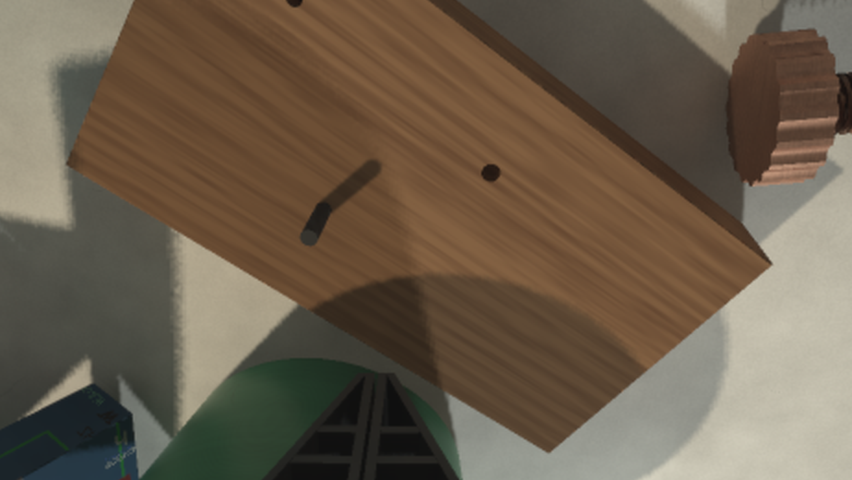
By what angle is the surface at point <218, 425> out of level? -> 82 deg
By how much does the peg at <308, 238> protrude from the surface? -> 1.8 cm
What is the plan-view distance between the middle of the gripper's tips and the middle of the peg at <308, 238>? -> 2.7 cm
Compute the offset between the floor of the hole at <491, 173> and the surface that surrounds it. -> 0.4 cm
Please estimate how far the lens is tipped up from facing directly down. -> 28 deg
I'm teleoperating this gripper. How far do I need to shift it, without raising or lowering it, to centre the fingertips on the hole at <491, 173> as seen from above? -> 2.6 cm
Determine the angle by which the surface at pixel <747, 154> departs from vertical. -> 0 deg
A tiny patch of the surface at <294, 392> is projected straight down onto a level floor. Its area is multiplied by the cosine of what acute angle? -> 82 deg
